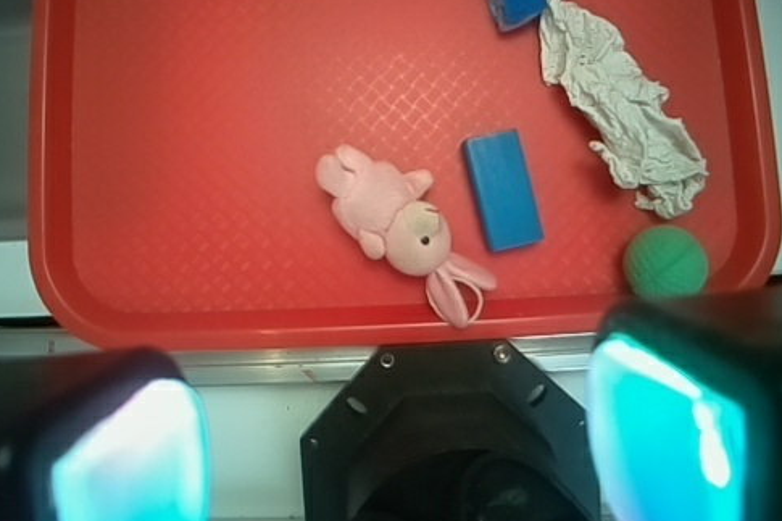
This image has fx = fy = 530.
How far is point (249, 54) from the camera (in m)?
0.289
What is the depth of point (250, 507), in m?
0.273
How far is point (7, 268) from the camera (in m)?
0.280
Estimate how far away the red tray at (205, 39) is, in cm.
29.2
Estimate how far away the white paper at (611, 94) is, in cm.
28.9
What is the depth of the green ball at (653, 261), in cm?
26.8
